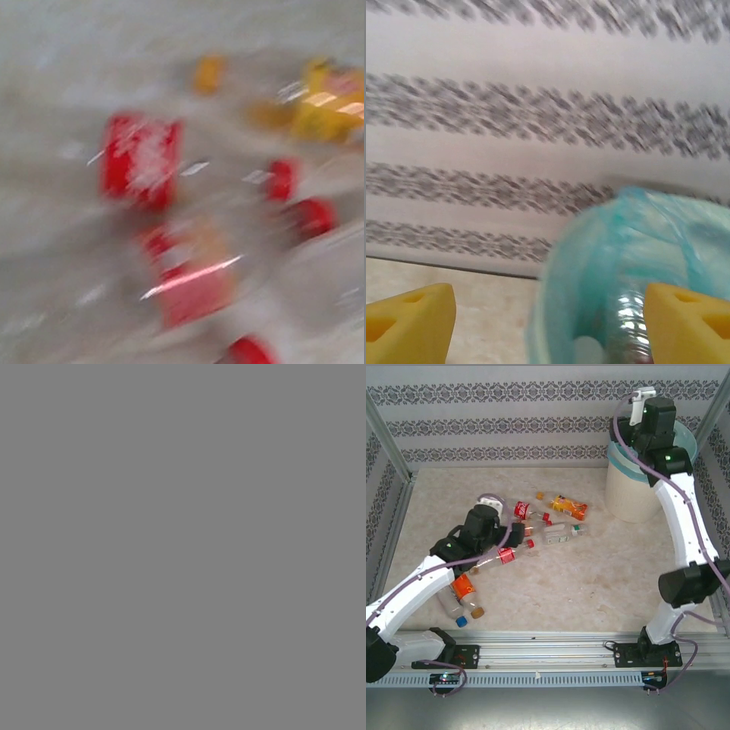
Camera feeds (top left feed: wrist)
Operator: How far back from the lens is pixel x=259, y=238? I need it in millimeters. No need to be exact.
Robot: 349 mm
Operator: Estimate how far from the lens pixel x=7, y=132 is. I need it in millimeters. No need to be exact.
Robot: 403 mm
Operator: Let me know the depth of pixel x=354, y=224. I need it in millimeters. No need to be exact.
Robot: 337 mm
Operator: What's the depth of pixel x=75, y=55 in this frame? I need it in millimeters. No need to be exact.
Robot: 454 mm
Operator: distance camera pixel x=315, y=349
I need it in millimeters. No need to be exact.
Robot: 326 mm
Operator: Give the depth of pixel x=180, y=59 relative to the camera. I need it in millimeters. No need to be exact.
Robot: 460 mm
Operator: How far into the scene is pixel x=172, y=8, counting from the camera? I need it in millimeters. No need to be exact.
Robot: 495 mm
